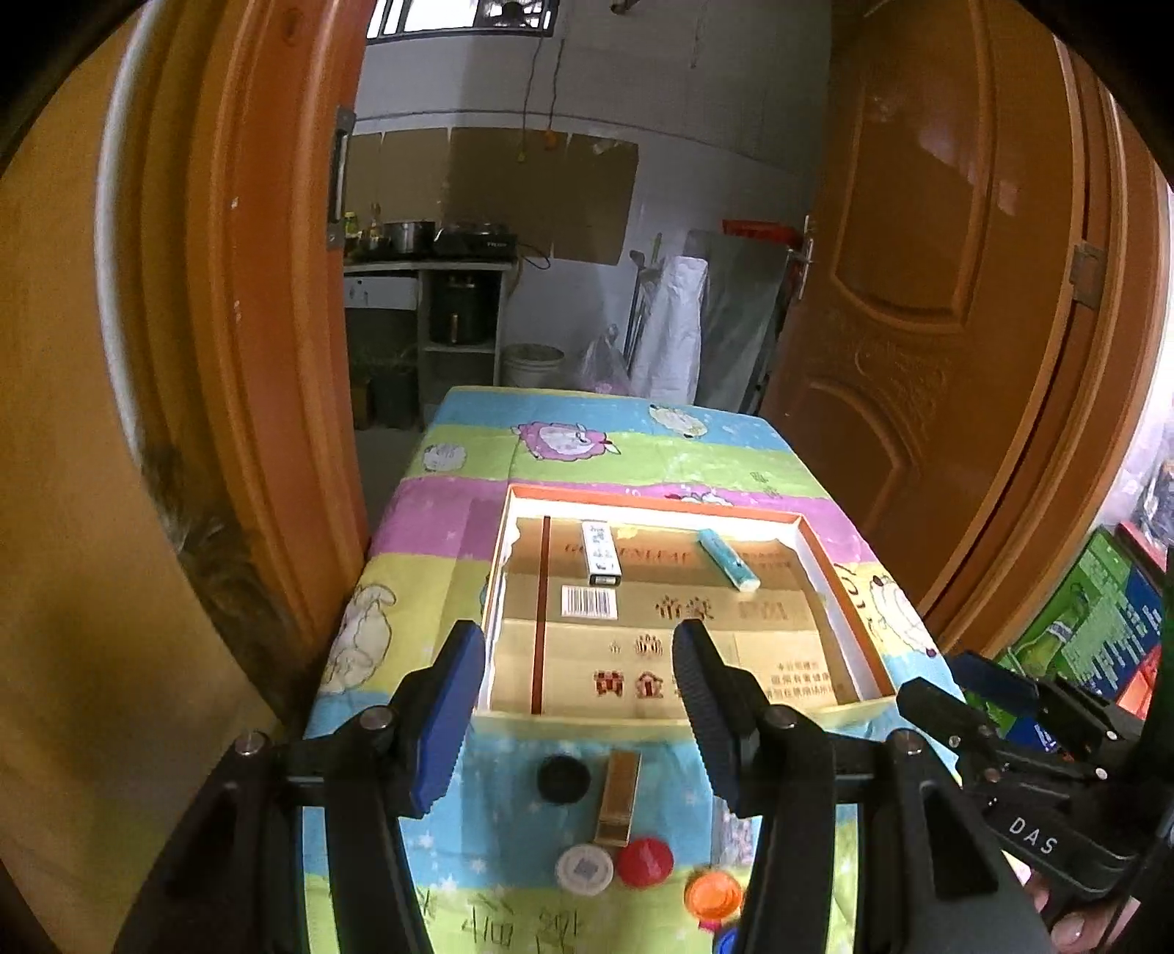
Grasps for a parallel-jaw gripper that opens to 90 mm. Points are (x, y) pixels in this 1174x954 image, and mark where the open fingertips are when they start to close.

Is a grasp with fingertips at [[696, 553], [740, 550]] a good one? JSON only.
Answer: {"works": true}

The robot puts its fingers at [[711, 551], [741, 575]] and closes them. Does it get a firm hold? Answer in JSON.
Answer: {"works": false, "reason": "too_narrow"}

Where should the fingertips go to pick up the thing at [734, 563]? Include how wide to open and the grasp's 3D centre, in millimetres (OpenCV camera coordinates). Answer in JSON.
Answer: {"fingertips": [[703, 574], [756, 564]], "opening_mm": 63, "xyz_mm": [134, 50, 388]}

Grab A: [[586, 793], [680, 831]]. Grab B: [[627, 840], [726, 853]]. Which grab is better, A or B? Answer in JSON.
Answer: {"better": "A", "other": "finger_hits_object"}

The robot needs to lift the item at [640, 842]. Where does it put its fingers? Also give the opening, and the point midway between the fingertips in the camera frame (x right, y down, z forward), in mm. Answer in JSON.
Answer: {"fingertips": [[578, 815], [671, 823]], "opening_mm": 53, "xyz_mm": [24, 171, 209]}

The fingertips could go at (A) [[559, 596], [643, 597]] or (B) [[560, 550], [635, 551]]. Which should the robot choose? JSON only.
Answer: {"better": "B", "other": "misses"}

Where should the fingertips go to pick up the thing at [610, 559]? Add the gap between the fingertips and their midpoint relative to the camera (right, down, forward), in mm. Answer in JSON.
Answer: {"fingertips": [[572, 553], [624, 554]], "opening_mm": 46, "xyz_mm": [14, 35, 382]}

